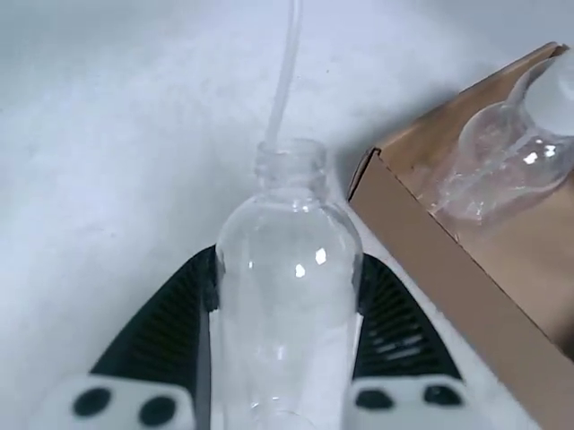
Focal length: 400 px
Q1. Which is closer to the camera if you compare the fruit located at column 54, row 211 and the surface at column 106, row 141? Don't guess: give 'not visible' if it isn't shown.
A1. not visible

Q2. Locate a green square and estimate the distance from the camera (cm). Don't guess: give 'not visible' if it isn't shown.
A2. not visible

Q3. Depth estimate for the surface at column 422, row 261, please. A rough figure will do.
A3. 20 cm, roughly.

Q4. What is the Euclidean distance between the thin tube located at column 285, row 81 and the surface at column 118, row 256? A rough figure will do. Don't guess: give 'not visible' if it isn't shown.
A4. Around 17 cm, point to point.

